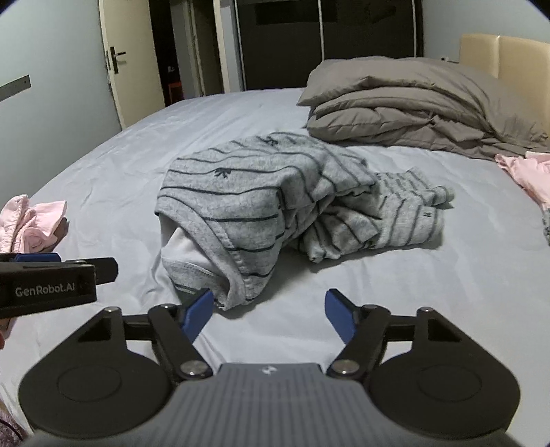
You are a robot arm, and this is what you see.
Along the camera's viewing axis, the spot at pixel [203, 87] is 3163 millimetres out.
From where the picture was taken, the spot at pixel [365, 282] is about 256 millimetres away.
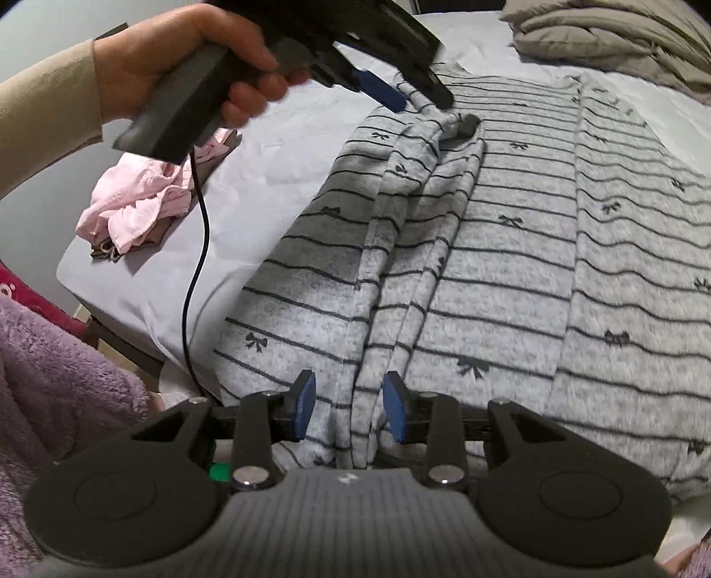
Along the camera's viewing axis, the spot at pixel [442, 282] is 192 millimetres out.
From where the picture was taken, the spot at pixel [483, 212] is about 209 millimetres away.
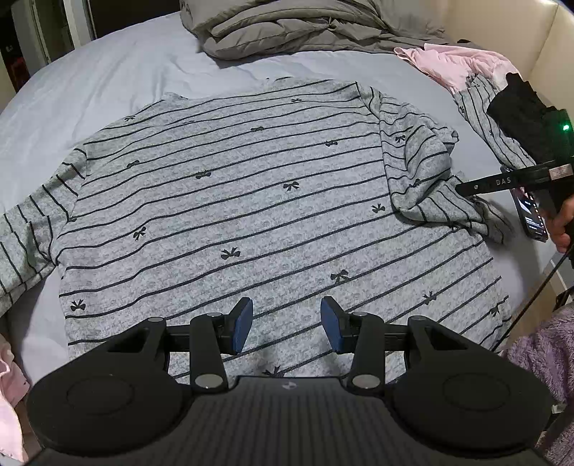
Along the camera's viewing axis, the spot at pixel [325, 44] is 569 millimetres out.
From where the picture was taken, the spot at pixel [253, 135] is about 341 millimetres away.
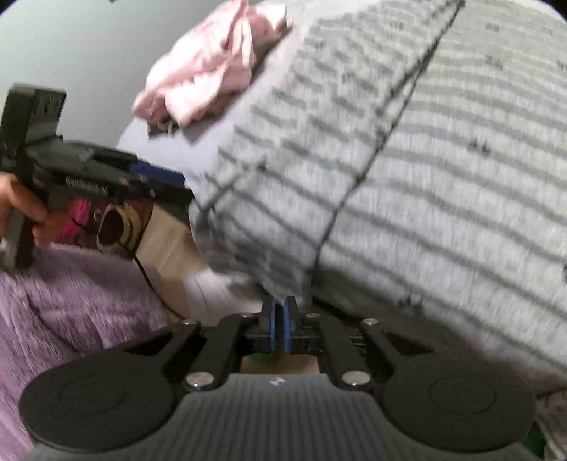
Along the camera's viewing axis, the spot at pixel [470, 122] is 124 millimetres out.
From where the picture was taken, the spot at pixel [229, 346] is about 71 millimetres away.
